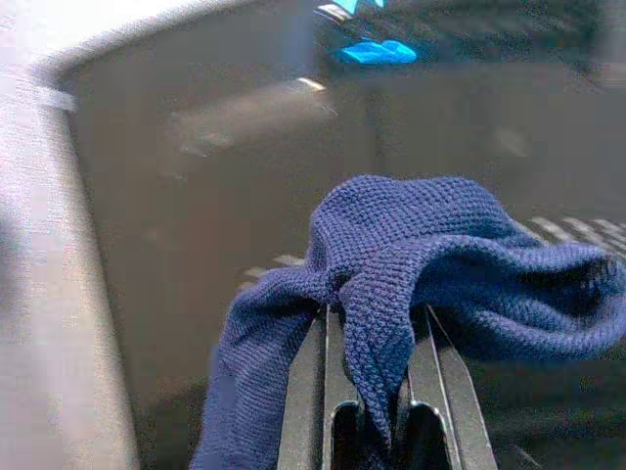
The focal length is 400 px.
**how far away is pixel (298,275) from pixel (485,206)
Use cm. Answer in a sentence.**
Measured in 3D, the distance from pixel (485,206) to pixel (298,275) is 4.6 centimeters.

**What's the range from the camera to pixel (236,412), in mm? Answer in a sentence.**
The range from the camera to pixel (236,412) is 108 millimeters.

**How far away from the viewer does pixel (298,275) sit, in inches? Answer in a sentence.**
The distance between the lens and pixel (298,275) is 3.9 inches.

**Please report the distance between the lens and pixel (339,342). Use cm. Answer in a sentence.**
Pixel (339,342) lies at roughly 7.5 centimeters from the camera.

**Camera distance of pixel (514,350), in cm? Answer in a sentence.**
In camera coordinates, pixel (514,350) has a depth of 7.8 centimeters.

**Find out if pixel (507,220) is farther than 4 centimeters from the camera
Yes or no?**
Yes.

